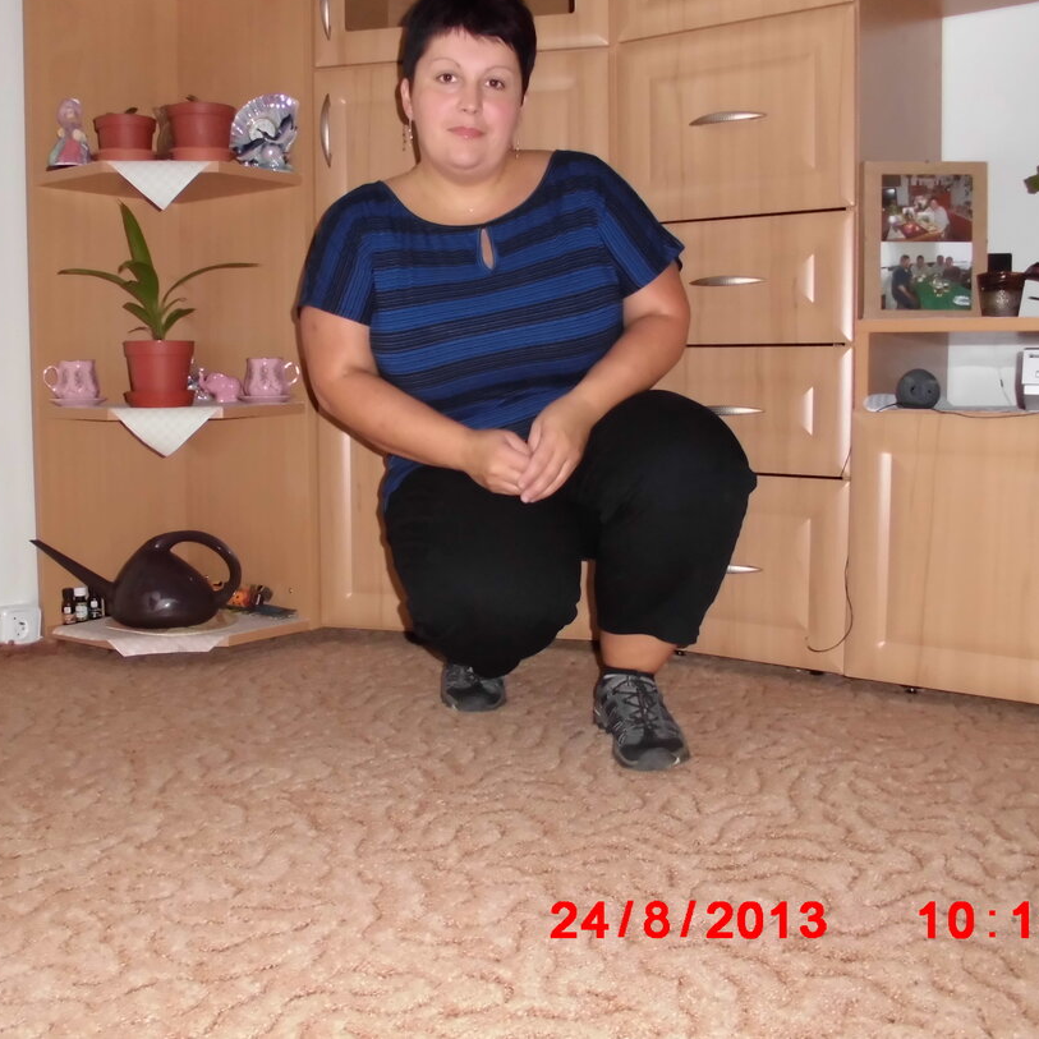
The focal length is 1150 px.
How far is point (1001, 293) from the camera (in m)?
1.705
